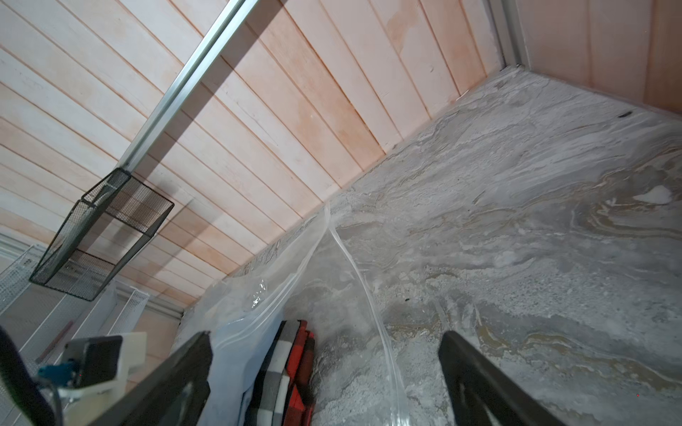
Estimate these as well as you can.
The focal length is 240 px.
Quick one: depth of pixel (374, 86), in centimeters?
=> 48.9 centimeters
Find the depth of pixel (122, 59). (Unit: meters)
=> 0.440 meters
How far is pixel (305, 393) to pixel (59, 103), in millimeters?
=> 680 millimeters
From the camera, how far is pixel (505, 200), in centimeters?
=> 31.7 centimeters
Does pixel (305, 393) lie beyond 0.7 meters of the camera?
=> no
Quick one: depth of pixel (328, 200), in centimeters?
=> 64.6 centimeters
